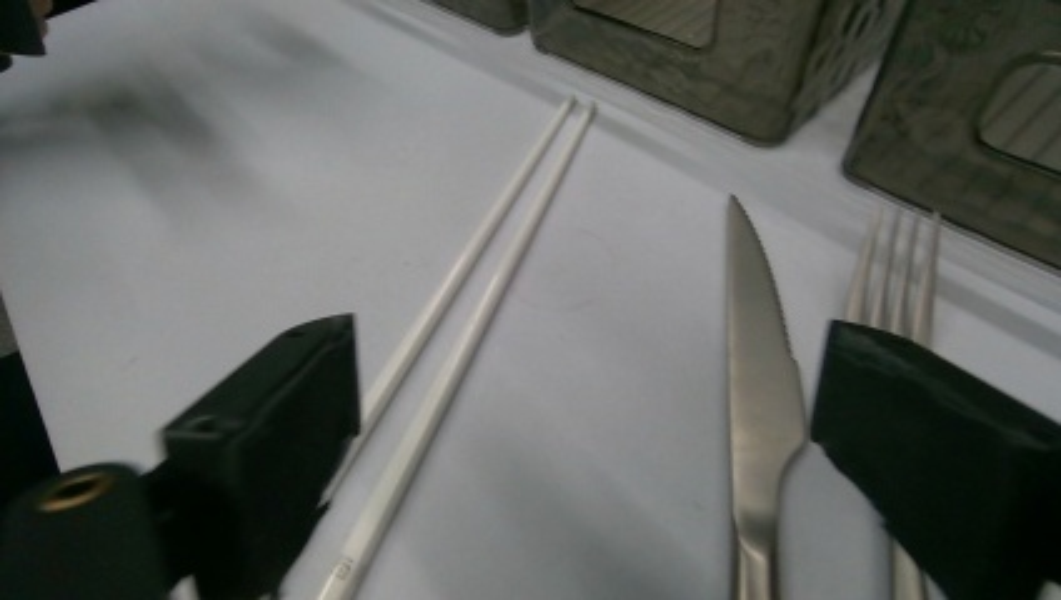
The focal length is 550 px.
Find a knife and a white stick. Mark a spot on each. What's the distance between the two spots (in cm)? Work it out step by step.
Knife: at (766, 418), depth ≈ 15.6 cm
White stick: at (376, 516), depth ≈ 15.6 cm
Offset across the image ≈ 11.6 cm
Depth offset = 15.6 - 15.6 = 0.0 cm
Distance = √(offset across the image² + depth offset²) = √(11.6² + 0.0²) = 11.6 cm
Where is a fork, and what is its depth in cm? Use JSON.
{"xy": [889, 306], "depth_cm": 17.3}
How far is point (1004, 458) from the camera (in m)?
0.06
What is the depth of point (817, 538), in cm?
13.7
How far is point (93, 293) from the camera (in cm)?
23.0
